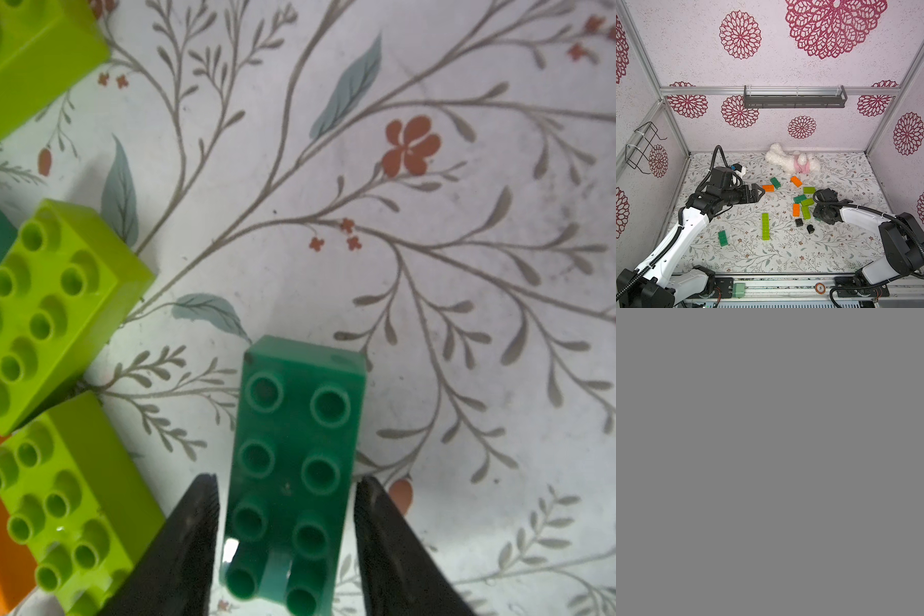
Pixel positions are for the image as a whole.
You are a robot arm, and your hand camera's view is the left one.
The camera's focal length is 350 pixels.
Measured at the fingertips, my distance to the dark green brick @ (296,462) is 0.6in.
